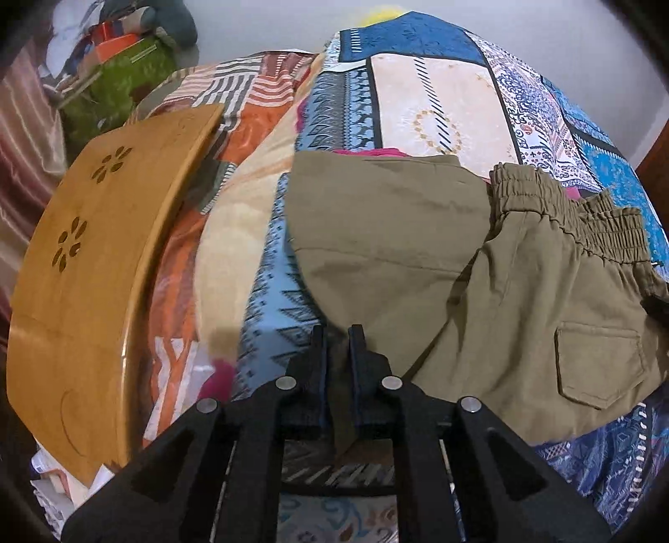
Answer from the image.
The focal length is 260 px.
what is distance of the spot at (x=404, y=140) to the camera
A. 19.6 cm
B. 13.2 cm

A

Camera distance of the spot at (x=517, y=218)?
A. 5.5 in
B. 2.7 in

A

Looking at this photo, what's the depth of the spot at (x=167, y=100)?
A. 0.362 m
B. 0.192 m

A

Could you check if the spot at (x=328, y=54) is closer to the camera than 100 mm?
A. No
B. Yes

A

